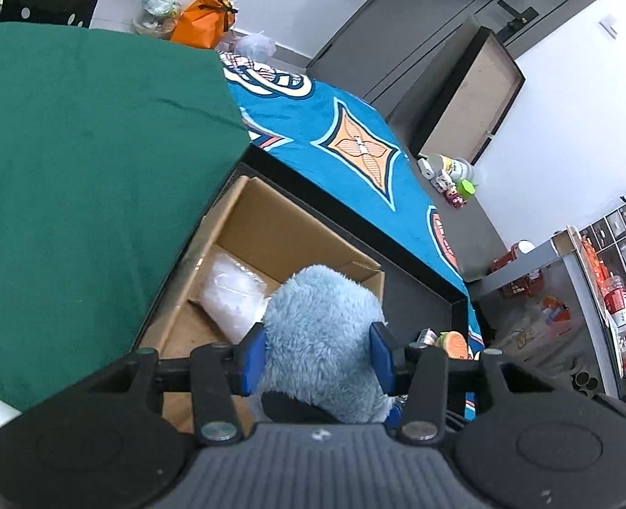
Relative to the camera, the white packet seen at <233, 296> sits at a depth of 27.6 cm.
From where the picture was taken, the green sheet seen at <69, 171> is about 28.0 cm away.
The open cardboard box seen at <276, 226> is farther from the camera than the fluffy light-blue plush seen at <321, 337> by 16.6 cm.
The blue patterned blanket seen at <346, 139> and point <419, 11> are 108.1 cm apart.
